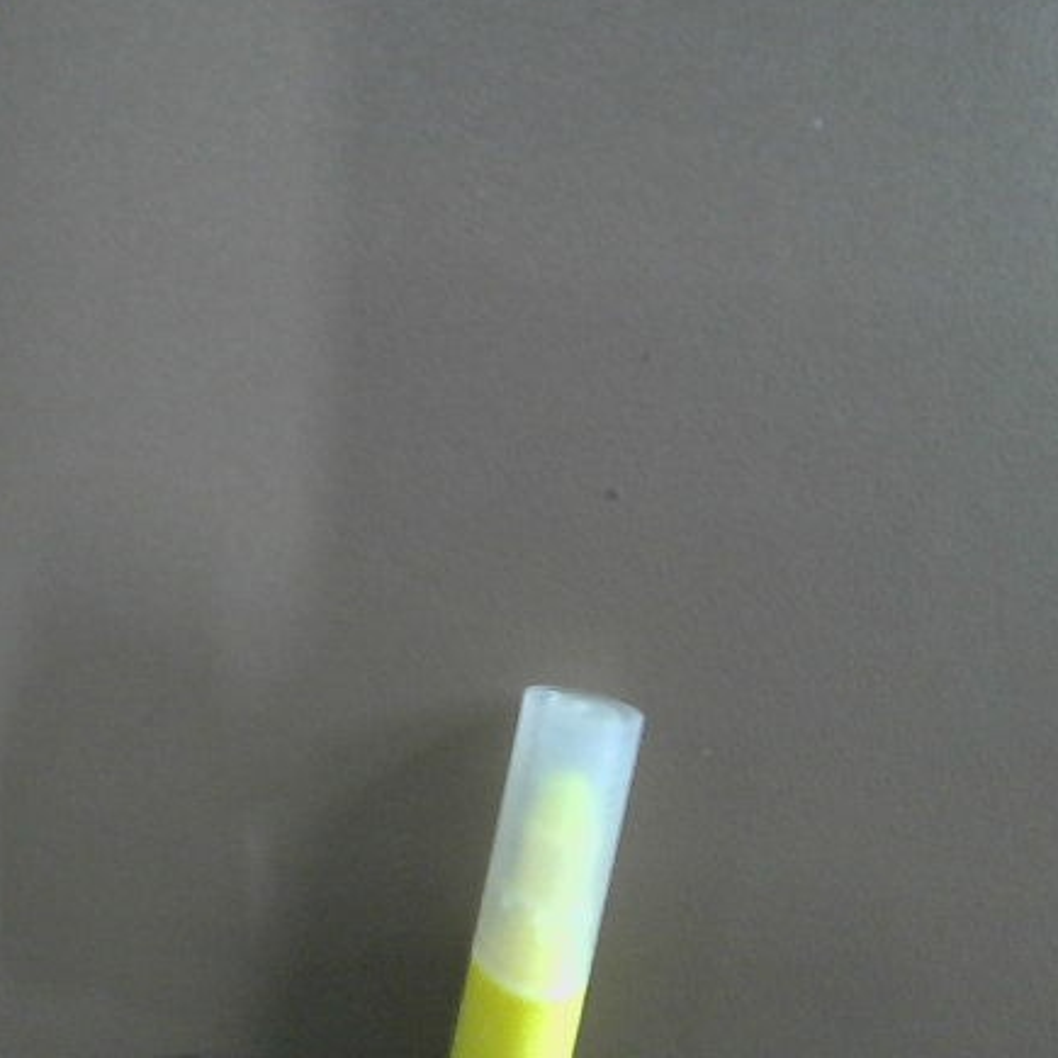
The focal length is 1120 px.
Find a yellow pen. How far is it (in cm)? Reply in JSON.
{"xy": [548, 901], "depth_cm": 14.1}
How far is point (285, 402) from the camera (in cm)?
15.2
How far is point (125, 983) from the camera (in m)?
0.16
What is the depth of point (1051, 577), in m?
0.15
